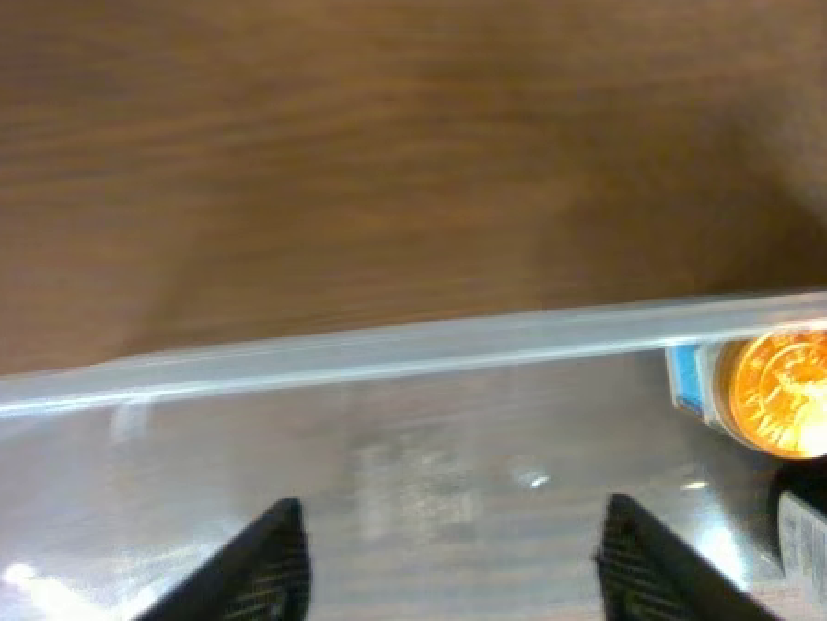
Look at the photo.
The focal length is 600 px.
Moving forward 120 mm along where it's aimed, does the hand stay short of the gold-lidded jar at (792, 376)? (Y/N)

N

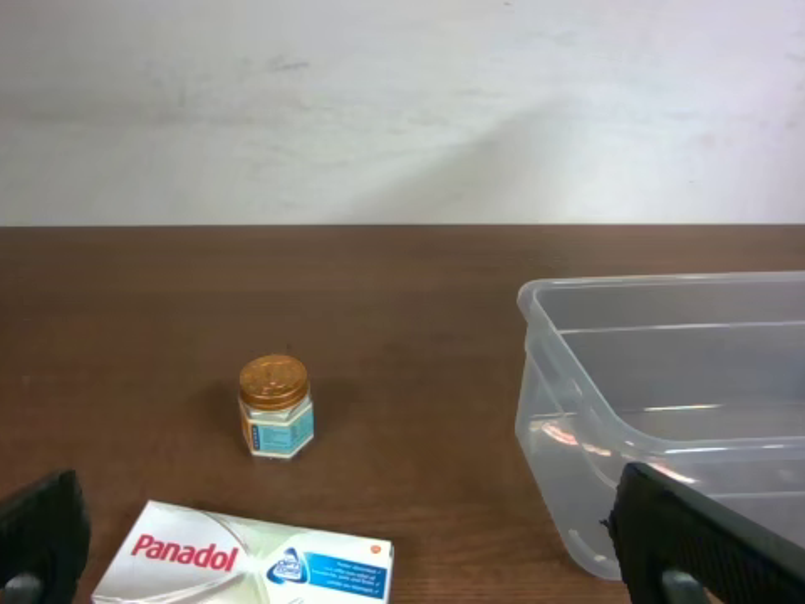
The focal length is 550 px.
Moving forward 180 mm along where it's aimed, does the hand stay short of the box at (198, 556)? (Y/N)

N

